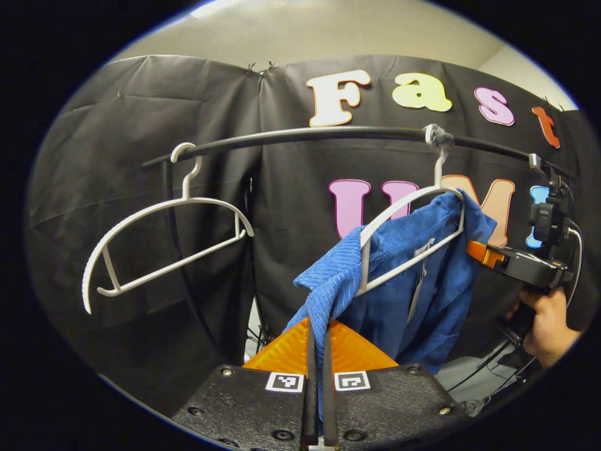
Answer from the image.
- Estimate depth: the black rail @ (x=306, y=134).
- 8.1 inches.
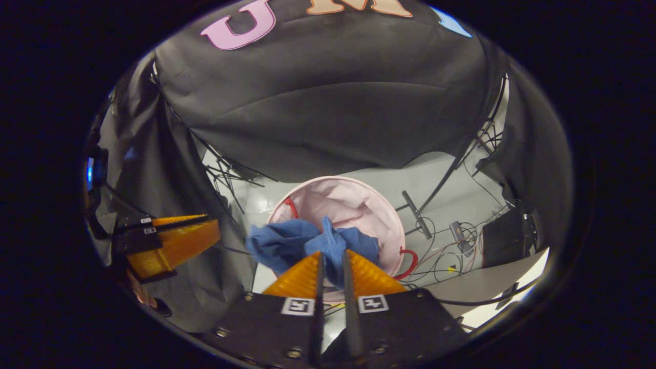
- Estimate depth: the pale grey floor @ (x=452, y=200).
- 38.0 inches.
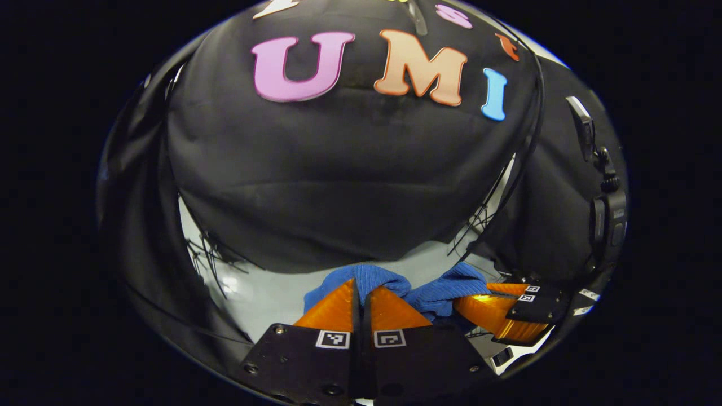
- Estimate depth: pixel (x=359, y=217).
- 28.3 inches.
